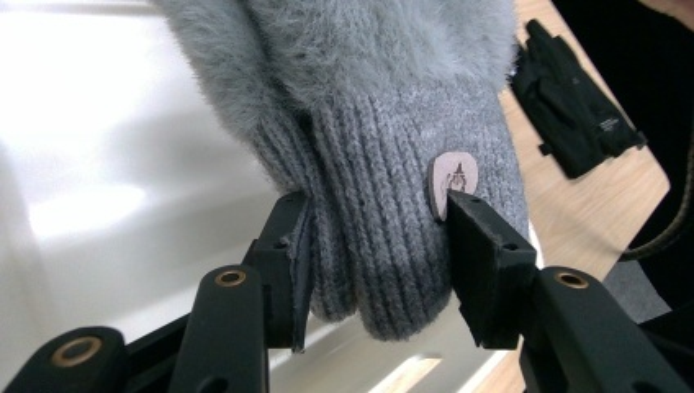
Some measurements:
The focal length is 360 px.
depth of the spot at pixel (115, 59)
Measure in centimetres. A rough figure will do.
20 cm, roughly.
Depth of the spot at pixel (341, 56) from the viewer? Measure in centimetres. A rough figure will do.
About 9 cm from the camera.
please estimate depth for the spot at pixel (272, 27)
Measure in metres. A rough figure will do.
I'd estimate 0.09 m.
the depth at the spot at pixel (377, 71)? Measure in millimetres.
It's roughly 89 mm from the lens.
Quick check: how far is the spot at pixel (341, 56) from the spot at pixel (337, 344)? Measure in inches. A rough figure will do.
About 7 in, straight-line.
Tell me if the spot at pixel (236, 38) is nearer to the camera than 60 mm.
Nope
